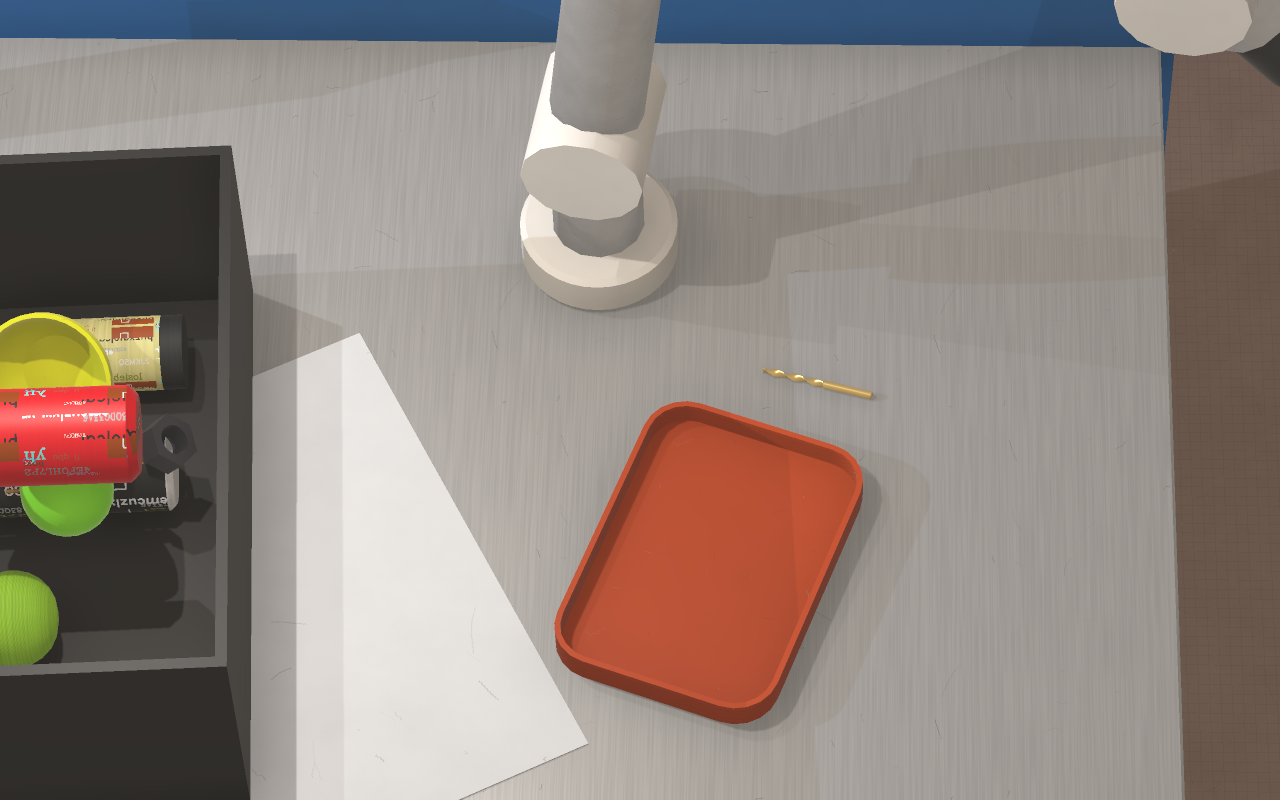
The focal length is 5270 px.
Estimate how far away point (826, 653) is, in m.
3.454
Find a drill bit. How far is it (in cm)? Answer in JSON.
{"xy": [822, 383], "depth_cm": 356.5}
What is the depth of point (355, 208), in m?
3.661
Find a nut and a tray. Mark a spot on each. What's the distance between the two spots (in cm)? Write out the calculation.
Nut: pixel (176, 438), depth: about 348.6 cm
Tray: pixel (709, 562), depth: about 349.1 cm
Gap in the image plane: about 36.2 cm
Depth gap = 349.1 - 348.6 = 0.5 cm
Distance = sqrt(gap in the image plane^2 + depth gap^2) = sqrt(36.2^2 + 0.5^2) = 36.2 cm
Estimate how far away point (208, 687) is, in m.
3.281
